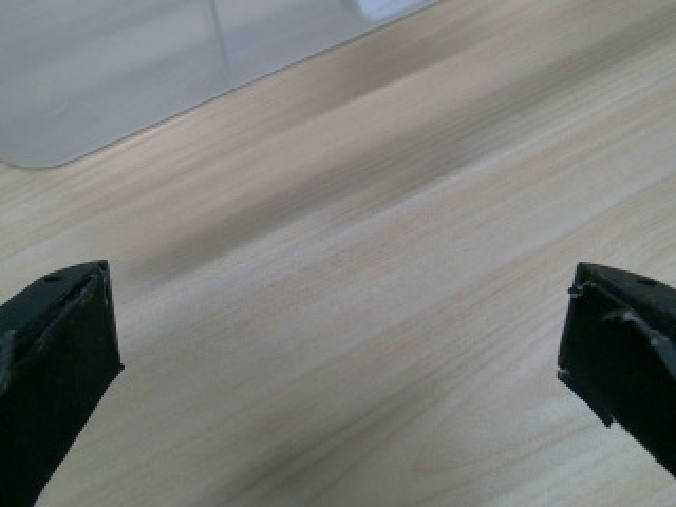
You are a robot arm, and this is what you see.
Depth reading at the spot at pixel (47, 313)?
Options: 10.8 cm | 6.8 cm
6.8 cm

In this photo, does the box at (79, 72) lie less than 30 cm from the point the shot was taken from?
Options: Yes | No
Yes

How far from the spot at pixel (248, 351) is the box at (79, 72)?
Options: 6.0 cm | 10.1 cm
10.1 cm

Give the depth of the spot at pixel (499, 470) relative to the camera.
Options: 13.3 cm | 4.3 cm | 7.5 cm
13.3 cm

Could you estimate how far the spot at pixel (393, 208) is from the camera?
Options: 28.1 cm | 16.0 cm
16.0 cm

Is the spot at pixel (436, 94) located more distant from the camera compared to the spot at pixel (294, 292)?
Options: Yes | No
Yes

